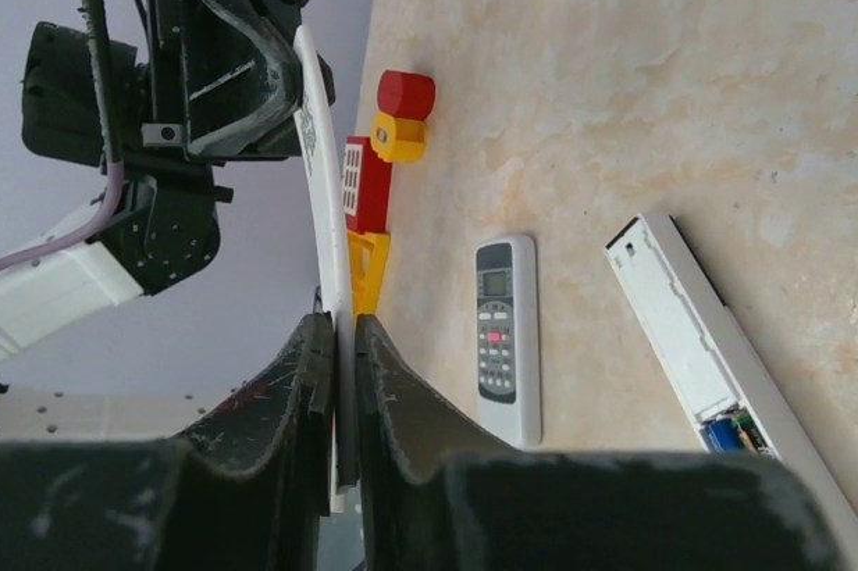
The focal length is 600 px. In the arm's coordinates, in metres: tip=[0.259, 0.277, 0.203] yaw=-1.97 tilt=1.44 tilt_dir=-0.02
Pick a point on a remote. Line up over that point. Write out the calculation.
Remote: pixel (508, 286)
Going straight down, the gripper lands at: (850, 353)
Offset right in the image ≈ -0.180 m
Offset up in the image ≈ 0.062 m
Image right, in the arm's axes = (cos(yaw), sin(yaw)) = (cos(-1.97), sin(-1.97)) = (-0.389, -0.921)
Image up, in the arm's axes = (-sin(yaw), cos(yaw)) = (0.921, -0.389)
Move = offset right * image right + offset up * image up = -0.180 * (-0.389, -0.921) + 0.062 * (0.921, -0.389) = (0.127, 0.142) m
Goal = tip + move = (0.259, 0.277) + (0.127, 0.142) = (0.386, 0.419) m
Distance to move = sqrt(0.127^2 + 0.142^2) = 0.191 m
Already lined up (within 0.02 m)? 0.191 >= 0.02, so no
